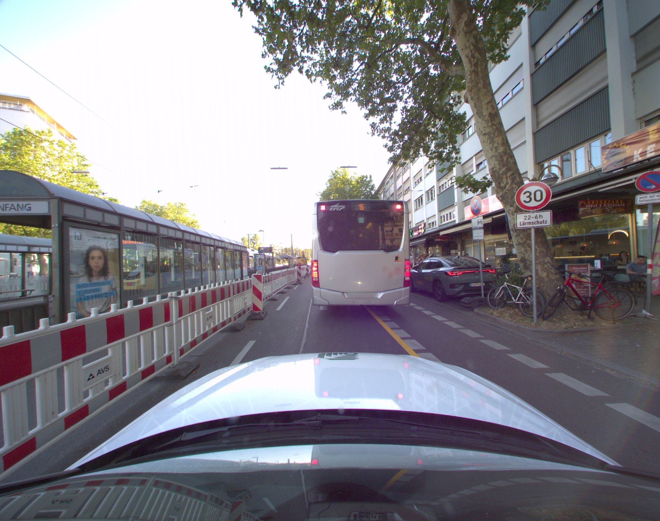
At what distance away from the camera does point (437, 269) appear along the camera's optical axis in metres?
8.97

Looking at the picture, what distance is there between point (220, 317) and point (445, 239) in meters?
19.2

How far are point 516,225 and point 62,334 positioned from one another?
29.5 ft

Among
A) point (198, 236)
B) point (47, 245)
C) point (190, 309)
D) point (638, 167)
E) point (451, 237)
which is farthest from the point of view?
point (451, 237)

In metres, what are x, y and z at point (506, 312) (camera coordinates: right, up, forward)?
(4.24, -1.31, 6.10)

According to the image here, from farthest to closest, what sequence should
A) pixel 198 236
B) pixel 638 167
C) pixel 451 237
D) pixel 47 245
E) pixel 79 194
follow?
pixel 451 237 → pixel 47 245 → pixel 198 236 → pixel 638 167 → pixel 79 194

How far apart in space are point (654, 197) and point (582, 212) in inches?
73.1

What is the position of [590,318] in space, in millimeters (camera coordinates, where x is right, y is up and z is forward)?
(5404, -1236, 5207)

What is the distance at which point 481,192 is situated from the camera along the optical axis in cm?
688

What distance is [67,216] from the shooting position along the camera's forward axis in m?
4.49

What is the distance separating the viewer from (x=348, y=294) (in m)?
6.23

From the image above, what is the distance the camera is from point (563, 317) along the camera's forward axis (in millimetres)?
5384

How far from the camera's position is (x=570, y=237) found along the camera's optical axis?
16.3 meters

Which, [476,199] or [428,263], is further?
[428,263]

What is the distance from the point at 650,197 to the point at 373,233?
9.29 meters

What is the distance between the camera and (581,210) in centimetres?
827

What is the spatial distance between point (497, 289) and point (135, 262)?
25.5ft

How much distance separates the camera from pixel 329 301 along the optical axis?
6.21 m

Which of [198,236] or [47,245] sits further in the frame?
[47,245]

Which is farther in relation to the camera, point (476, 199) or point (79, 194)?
point (476, 199)

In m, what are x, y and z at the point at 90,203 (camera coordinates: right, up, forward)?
(-5.10, 1.14, 5.16)

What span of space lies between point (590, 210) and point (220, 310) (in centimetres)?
1167

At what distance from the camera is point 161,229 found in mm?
7266
